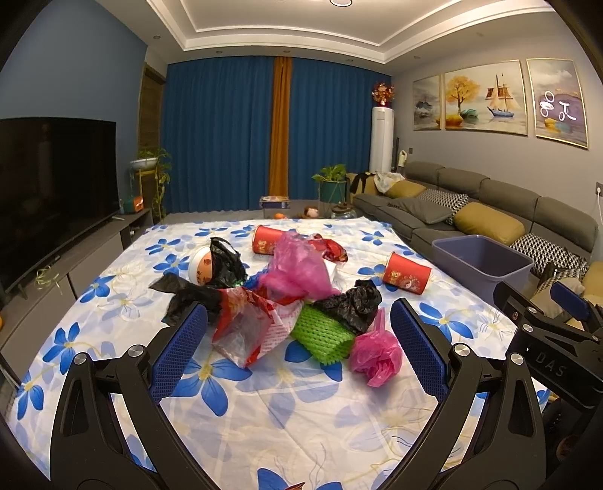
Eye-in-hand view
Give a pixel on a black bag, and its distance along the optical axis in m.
354,303, 0.3 m
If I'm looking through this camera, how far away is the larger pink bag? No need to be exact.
It's 0.3 m away.
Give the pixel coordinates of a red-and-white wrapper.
249,320
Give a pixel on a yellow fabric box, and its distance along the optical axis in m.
The camera can't see the yellow fabric box from here.
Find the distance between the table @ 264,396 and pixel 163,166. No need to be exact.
The distance is about 2.5 m.
